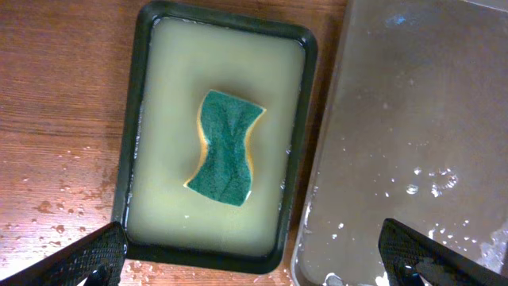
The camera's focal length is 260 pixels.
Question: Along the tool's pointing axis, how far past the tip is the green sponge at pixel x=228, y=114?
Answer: About 19.4 centimeters.

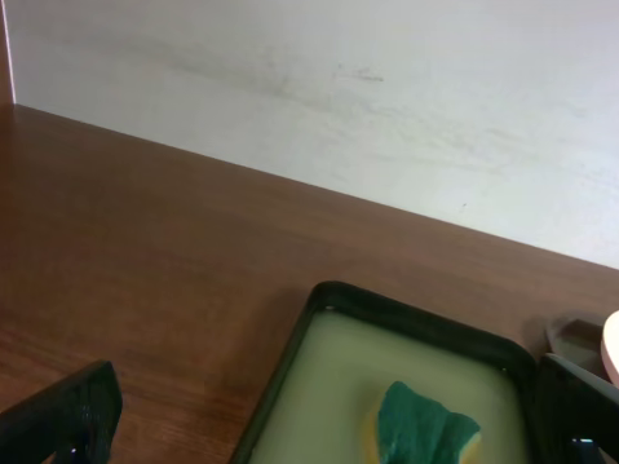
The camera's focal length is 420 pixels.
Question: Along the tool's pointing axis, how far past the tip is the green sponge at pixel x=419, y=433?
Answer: About 10.6 centimeters.

